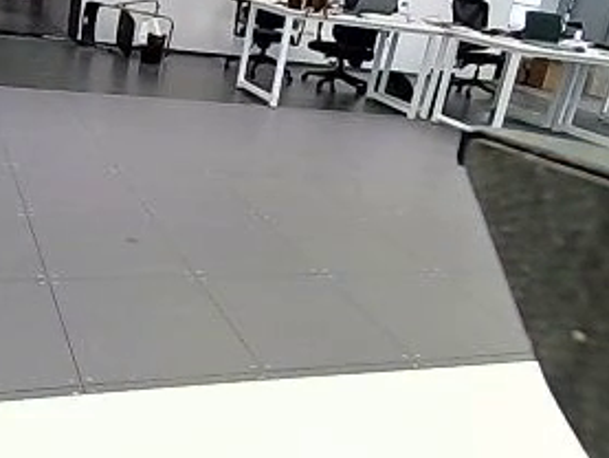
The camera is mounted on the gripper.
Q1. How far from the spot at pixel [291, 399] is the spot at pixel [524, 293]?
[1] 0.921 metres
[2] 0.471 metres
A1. [2]

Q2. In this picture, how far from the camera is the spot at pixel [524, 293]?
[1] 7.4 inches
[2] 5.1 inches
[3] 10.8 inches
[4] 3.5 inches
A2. [4]

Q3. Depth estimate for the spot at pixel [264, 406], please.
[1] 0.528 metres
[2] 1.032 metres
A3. [1]

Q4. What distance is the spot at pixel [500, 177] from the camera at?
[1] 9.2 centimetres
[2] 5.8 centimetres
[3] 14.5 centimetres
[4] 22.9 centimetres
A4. [1]

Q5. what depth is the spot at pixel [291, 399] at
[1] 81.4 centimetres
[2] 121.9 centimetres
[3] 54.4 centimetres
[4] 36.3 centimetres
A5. [3]

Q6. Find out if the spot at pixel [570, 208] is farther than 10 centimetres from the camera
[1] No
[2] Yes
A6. [1]

